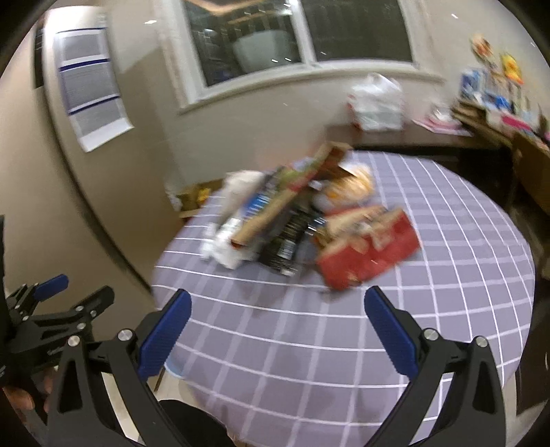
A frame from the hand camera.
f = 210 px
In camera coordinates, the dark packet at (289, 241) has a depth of 25.0 cm.
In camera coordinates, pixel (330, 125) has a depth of 103.7 cm.
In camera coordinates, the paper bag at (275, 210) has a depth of 20.0 cm.
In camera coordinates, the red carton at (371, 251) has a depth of 20.2 cm.
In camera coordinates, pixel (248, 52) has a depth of 95.3 cm.
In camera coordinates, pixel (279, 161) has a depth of 122.9 cm.
